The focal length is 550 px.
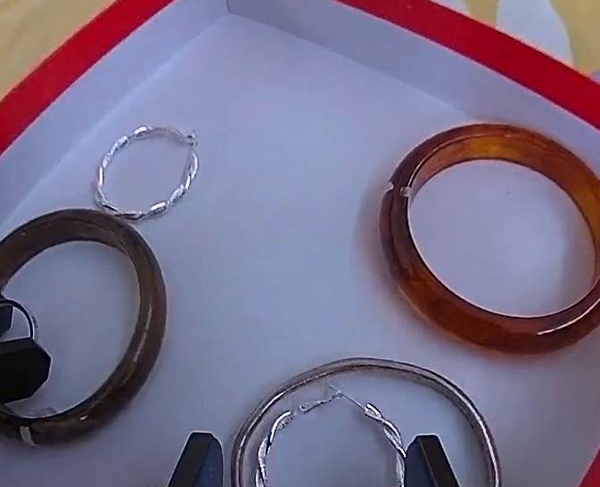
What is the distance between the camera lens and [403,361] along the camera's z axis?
145 millimetres

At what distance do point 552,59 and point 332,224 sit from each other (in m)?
0.086

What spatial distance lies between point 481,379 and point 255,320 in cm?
6.6

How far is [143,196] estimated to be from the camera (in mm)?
182

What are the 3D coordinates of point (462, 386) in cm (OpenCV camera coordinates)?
(4.4, 3.8, 13.9)

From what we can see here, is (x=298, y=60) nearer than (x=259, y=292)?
No

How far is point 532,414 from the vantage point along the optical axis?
0.132 metres

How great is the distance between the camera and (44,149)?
7.38 inches

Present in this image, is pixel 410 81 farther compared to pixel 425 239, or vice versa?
pixel 410 81

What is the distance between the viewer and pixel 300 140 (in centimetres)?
18.7

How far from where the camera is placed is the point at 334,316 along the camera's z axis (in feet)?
0.506

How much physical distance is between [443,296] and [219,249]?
0.069 m

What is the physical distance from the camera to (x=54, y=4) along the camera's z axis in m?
0.256

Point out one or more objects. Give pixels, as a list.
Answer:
- thin silver bangle (469, 411)
- orange bangle (505, 234)
- twisted silver hoop (332, 473)

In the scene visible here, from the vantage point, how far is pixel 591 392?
130 millimetres

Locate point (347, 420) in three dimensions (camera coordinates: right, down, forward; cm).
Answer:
(1.2, 4.6, 13.9)

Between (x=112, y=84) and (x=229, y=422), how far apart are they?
5.36 inches

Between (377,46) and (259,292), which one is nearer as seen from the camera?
(259,292)
